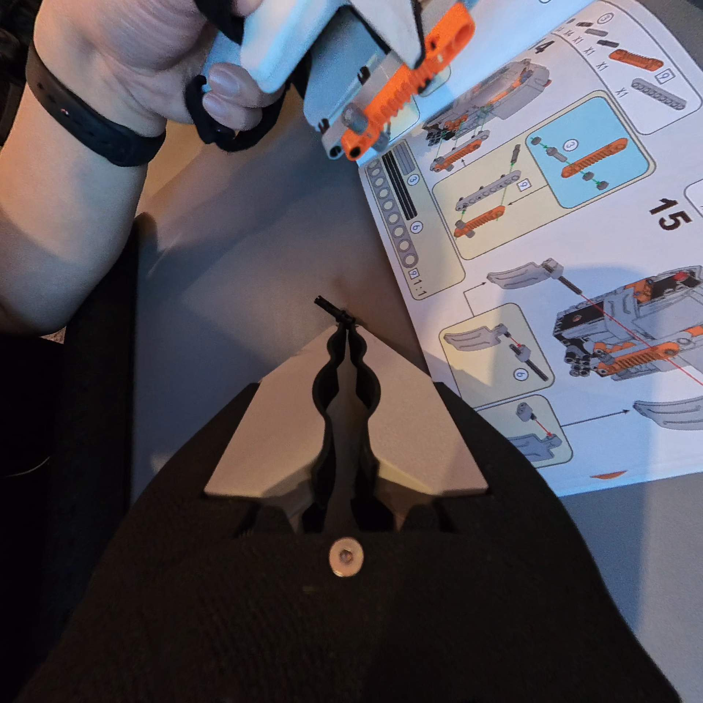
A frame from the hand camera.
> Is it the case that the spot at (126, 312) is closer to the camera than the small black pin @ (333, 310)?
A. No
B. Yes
A. No
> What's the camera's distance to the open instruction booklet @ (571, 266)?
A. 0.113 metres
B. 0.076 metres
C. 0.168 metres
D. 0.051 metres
A. 0.113 metres
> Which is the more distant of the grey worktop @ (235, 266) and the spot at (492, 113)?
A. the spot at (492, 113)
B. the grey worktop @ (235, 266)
B. the grey worktop @ (235, 266)
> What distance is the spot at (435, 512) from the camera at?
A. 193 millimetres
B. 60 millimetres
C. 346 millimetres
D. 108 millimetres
B. 60 millimetres
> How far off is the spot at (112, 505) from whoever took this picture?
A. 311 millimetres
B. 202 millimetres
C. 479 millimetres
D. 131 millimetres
B. 202 millimetres
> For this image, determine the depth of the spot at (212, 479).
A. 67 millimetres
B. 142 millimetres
A. 67 millimetres
